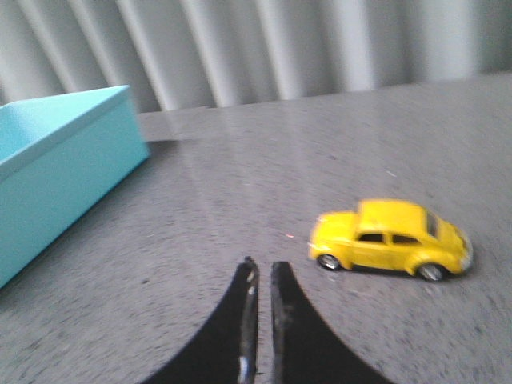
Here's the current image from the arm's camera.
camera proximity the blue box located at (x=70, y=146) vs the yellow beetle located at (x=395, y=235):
The yellow beetle
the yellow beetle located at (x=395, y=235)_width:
0.05 metres
